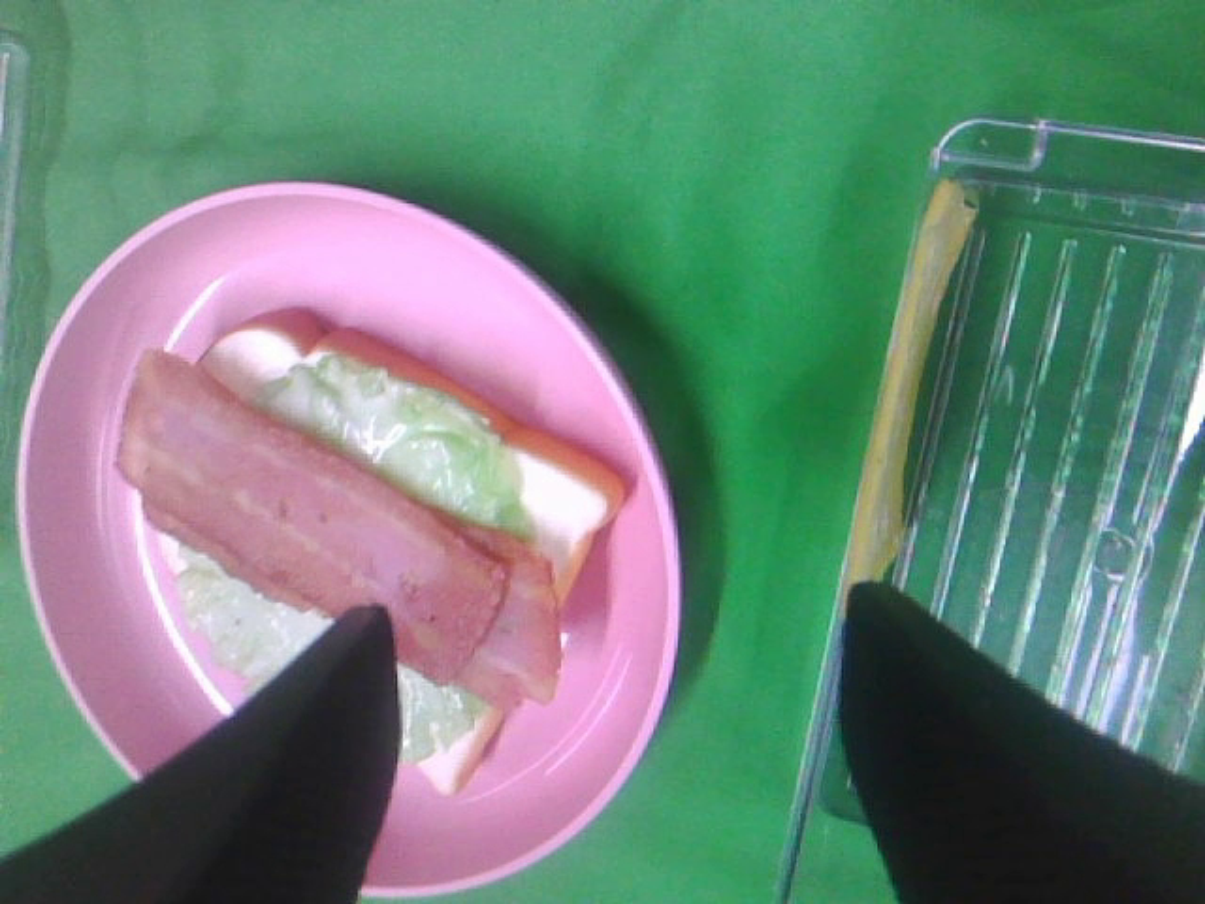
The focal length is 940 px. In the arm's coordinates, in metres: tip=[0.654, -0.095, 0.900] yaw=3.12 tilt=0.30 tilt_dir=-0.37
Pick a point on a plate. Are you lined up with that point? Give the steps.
Plate: pixel (366, 258)
Spot straight below the gripper: (746, 393)
Offset right in the picture ≈ -0.112 m
Offset up in the picture ≈ 0.034 m
Picture right, in the arm's axes = (cos(yaw), sin(yaw)) = (cos(3.12), sin(3.12)) = (-1.000, 0.022)
Picture up, in the arm's axes = (-sin(yaw), cos(yaw)) = (-0.022, -1.000)
Move = offset right × picture right + offset up × picture up = -0.112 × (-1.000, 0.022) + 0.034 × (-0.022, -1.000) = (0.111, -0.036) m
Target = tip + move = (0.654, -0.095) + (0.111, -0.036) = (0.765, -0.131) m
Distance to move = √(0.111² + (-0.036)²) = 0.117 m
Lined up (within 0.02 m)? 0.117 ≥ 0.02, so no
